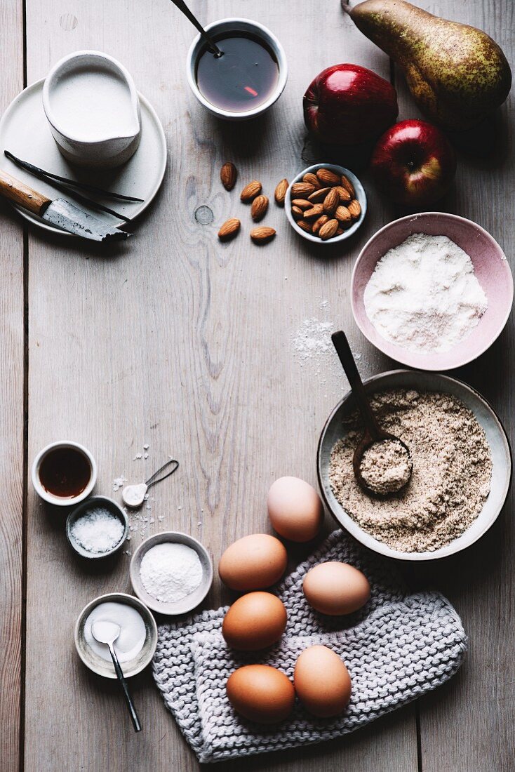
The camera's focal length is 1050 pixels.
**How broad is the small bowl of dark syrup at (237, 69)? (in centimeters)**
8.5 cm.

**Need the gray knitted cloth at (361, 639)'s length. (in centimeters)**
25.0 cm.

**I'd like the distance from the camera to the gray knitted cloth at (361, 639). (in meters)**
0.868 m.

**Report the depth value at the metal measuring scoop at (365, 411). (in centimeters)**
84.4 cm.

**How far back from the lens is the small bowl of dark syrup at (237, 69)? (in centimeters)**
87.7 cm.

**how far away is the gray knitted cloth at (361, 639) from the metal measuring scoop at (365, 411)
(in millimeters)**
190 mm.

